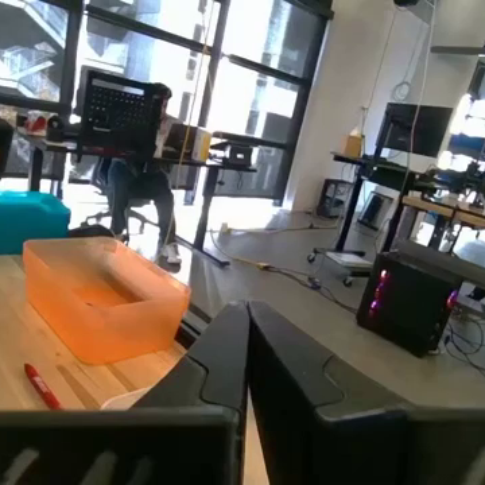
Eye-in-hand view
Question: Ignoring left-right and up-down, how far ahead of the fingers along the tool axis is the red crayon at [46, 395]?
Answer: It's 201 mm.

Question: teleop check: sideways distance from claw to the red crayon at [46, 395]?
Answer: It comes to 149 mm to the left.

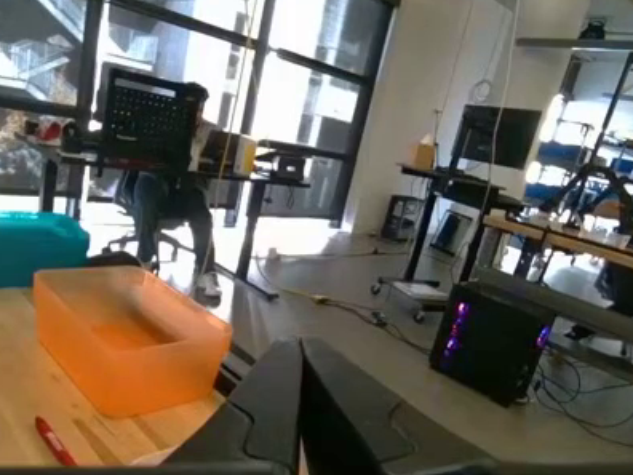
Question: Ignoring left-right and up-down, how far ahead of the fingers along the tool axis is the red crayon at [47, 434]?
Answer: It's 219 mm.

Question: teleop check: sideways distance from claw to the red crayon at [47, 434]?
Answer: It comes to 166 mm to the left.

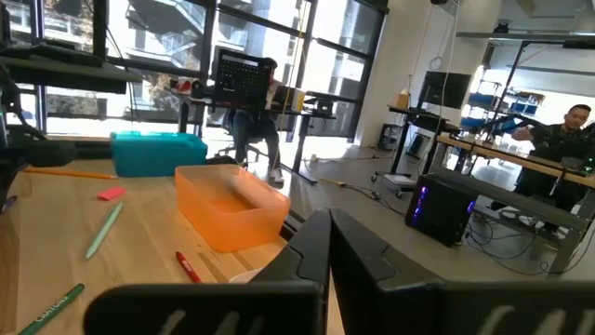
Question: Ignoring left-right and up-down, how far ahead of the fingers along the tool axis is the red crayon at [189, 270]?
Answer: It's 205 mm.

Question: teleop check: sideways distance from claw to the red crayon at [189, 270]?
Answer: It comes to 152 mm to the left.

